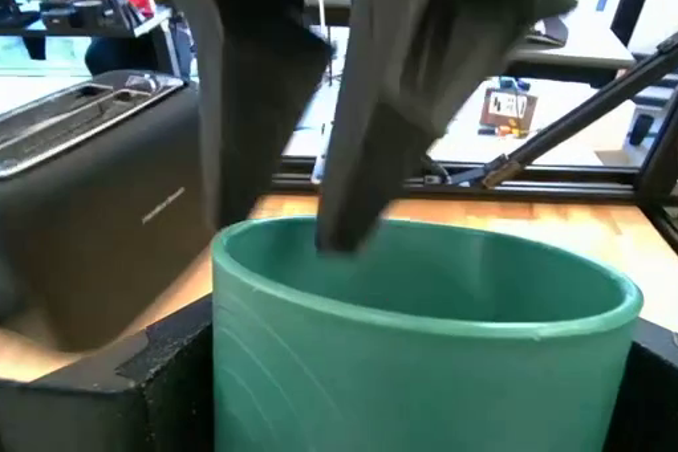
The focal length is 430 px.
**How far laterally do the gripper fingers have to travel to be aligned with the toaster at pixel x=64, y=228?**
221 mm left

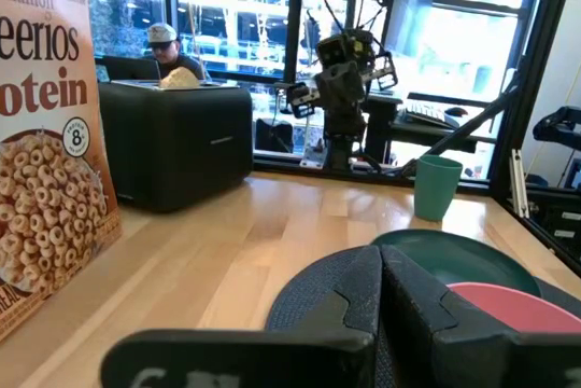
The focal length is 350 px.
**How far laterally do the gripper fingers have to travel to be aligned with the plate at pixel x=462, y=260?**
143 mm right

